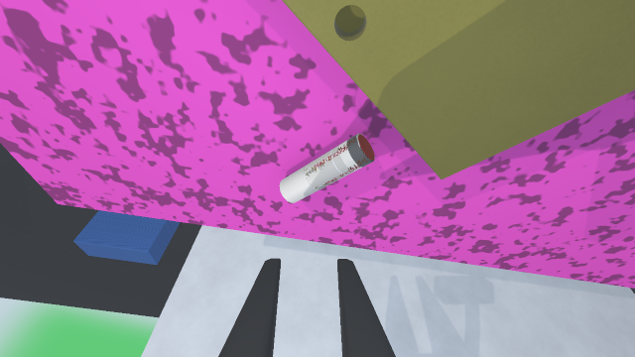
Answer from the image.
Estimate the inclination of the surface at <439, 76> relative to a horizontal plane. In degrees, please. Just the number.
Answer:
0
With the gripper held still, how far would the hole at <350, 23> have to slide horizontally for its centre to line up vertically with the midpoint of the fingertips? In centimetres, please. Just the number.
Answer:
10
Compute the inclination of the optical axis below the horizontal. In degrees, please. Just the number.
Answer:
44
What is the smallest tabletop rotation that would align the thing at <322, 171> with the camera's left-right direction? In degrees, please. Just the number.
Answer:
41
